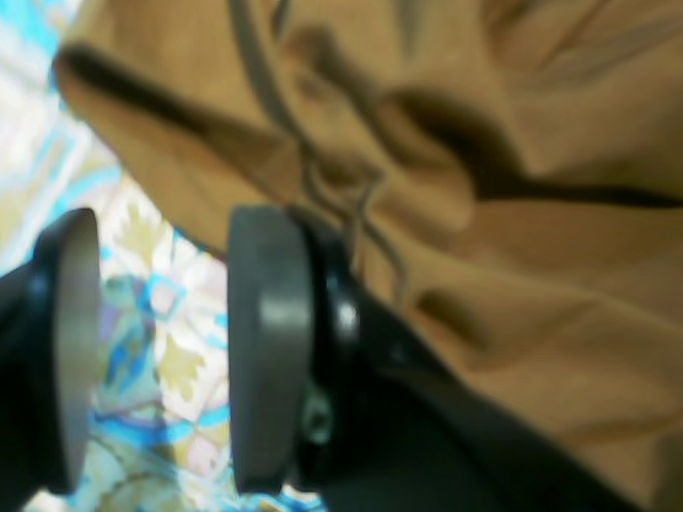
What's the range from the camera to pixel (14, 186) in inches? 7.3
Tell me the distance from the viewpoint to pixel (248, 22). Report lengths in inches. 8.6
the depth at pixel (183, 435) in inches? 7.9
